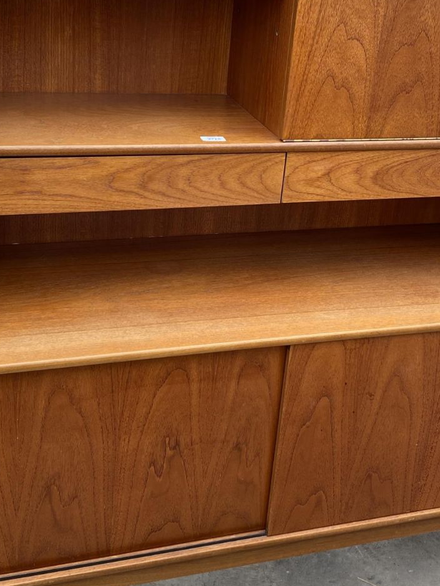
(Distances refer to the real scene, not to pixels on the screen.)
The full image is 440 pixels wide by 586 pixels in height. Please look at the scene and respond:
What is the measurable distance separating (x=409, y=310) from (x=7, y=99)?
92 cm

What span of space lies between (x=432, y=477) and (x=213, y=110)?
3.08 ft

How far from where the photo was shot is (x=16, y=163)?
1.54 metres

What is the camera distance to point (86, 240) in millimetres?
2029

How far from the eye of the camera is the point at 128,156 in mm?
1596

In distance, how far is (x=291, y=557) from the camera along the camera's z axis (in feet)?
7.25

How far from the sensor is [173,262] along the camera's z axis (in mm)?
1962

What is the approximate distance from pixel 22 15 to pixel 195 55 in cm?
37

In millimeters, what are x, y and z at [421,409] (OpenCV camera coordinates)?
(428, 247, 1892)

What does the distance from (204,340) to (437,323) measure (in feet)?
1.61

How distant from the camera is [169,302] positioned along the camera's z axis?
5.88 feet

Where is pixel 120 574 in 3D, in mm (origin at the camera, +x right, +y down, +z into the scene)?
(-200, 565, 1827)

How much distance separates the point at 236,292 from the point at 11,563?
2.23 ft

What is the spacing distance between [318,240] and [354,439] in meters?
0.51

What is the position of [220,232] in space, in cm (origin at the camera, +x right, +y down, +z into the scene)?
(0, -15, 214)

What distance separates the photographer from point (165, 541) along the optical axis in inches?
72.3

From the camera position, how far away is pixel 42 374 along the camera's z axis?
62.0 inches

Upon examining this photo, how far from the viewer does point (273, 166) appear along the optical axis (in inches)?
66.7

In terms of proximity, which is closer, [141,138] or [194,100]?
[141,138]
